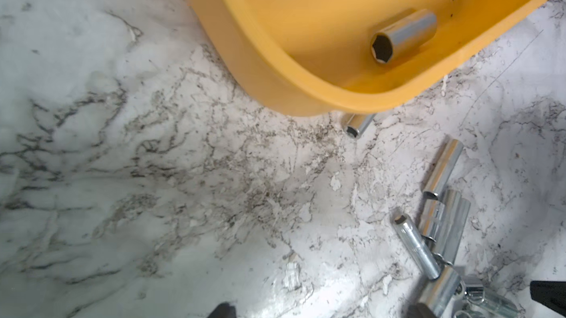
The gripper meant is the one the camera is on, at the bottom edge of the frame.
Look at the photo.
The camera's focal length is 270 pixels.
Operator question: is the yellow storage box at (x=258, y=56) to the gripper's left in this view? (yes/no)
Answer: yes
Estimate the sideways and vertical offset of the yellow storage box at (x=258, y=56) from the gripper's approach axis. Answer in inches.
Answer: 0.6 left, 3.1 up
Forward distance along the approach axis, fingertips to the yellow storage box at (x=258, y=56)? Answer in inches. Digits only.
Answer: 0.7
